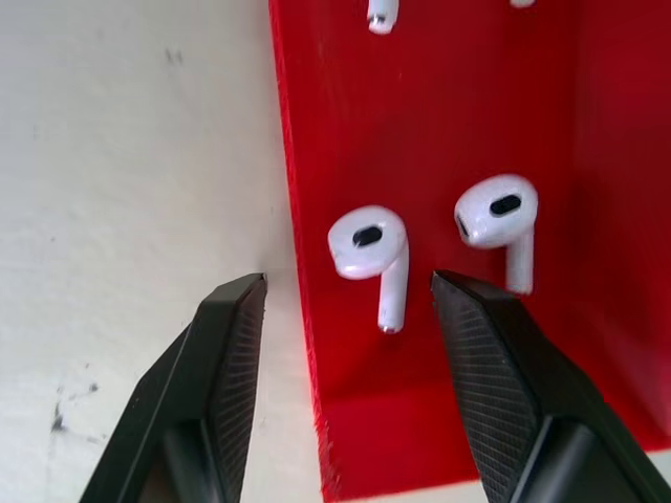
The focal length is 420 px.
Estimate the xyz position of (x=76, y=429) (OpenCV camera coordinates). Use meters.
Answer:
(-0.073, 0.051, 0.117)

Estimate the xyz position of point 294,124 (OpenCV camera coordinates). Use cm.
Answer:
(-0.9, -3.1, 10.0)

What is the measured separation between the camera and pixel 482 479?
7.4 centimetres

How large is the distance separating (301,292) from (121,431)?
0.179ft

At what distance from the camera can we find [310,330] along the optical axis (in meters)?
0.105

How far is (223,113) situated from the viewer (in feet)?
0.356

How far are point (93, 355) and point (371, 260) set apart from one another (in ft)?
0.274

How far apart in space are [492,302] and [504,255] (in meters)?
0.035

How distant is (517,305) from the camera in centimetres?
7.4

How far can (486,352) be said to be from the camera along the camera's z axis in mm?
70

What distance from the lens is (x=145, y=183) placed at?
0.362 feet

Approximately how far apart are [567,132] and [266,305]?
3.52 inches

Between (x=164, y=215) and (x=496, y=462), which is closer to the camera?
(x=496, y=462)

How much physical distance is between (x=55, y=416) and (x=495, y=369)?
4.71 inches

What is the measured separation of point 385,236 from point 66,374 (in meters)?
0.097

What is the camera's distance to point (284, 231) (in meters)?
0.110

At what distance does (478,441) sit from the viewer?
0.075 m

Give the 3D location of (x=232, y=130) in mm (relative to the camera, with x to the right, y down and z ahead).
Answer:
(-26, -32, 109)

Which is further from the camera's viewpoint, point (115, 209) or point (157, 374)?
point (115, 209)

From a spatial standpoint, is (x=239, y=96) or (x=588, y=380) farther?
(x=239, y=96)

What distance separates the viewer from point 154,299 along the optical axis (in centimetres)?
11.4
